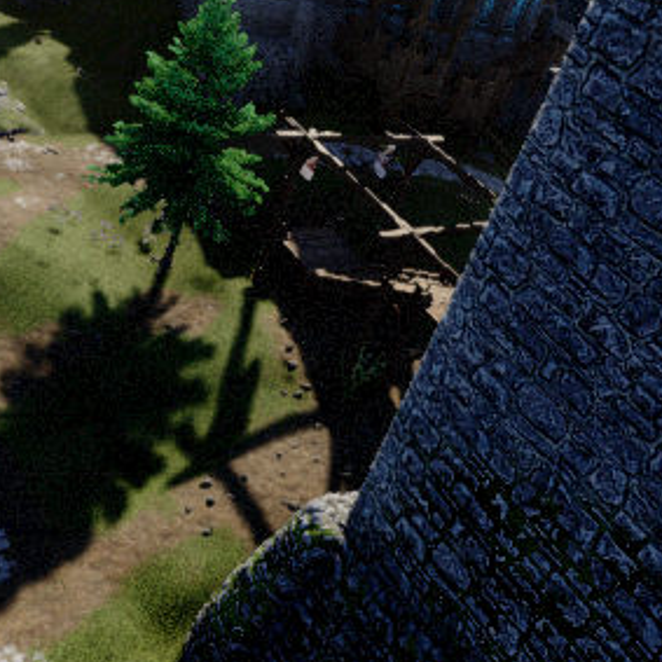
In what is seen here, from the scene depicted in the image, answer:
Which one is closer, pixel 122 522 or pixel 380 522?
pixel 380 522

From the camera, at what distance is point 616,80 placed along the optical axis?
908cm

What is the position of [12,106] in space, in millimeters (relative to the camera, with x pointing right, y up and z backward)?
(-14613, 10735, -36336)

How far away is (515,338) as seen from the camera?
11.2 meters

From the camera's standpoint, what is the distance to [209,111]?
82.5 feet

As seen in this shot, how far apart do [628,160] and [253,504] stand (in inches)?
626

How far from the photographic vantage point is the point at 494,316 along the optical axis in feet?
37.6

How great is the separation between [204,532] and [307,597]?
588 cm

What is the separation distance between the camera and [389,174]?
126 feet

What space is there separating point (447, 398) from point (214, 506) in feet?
36.6

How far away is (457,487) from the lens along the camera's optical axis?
41.8 feet

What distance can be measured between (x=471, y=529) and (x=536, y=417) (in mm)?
2559

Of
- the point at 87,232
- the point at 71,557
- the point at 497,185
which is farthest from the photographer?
the point at 497,185

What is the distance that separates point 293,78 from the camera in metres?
40.6

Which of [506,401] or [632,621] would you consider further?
[506,401]

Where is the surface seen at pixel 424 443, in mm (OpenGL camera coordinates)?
(1692, -1865, -13212)

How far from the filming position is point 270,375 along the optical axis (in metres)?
26.1

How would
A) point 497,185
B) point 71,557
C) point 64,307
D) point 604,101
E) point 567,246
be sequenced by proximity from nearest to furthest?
point 604,101
point 567,246
point 71,557
point 64,307
point 497,185

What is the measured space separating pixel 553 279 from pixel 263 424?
1549 cm

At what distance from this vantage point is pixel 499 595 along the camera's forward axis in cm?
1238

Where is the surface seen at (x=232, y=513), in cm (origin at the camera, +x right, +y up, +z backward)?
(-248, -478, -2188)

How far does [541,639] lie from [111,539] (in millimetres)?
12210
